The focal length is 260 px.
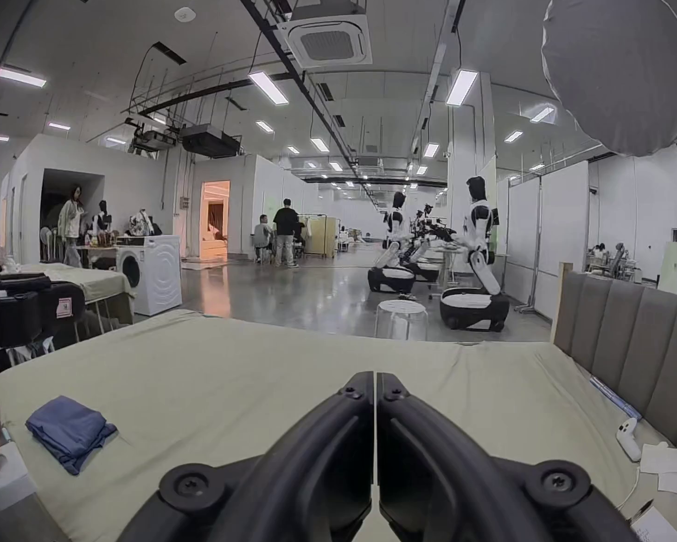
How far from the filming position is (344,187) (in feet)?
26.50

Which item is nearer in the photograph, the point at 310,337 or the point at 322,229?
the point at 310,337

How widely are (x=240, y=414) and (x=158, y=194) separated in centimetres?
843.8

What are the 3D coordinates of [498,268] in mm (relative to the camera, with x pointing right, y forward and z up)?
(2779, 4045, 34)

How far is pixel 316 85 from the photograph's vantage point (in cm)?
643.0

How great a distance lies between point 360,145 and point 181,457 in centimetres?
929.9

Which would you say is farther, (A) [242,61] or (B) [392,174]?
(B) [392,174]

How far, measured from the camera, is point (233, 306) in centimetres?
324.7

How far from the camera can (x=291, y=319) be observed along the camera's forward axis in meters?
2.93

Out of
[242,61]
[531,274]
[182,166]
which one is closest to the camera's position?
[531,274]

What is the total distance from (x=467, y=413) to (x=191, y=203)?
8.97 meters

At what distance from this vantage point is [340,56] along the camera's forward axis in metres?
2.76

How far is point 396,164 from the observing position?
8.20 m

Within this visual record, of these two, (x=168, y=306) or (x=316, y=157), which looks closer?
(x=168, y=306)

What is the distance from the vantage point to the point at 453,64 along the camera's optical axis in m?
4.62

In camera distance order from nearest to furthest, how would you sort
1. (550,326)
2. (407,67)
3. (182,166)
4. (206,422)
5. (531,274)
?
(206,422)
(550,326)
(531,274)
(407,67)
(182,166)

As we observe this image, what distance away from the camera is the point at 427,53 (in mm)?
4348

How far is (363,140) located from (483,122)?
4.25 m

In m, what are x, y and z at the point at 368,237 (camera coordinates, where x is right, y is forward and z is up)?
(0.915, 7.944, 1.023)

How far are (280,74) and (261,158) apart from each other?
3769 millimetres

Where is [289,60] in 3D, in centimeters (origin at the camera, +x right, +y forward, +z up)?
(-90.6, 331.6, 332.4)

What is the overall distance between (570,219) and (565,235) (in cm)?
20.5

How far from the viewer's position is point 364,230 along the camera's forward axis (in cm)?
789.1
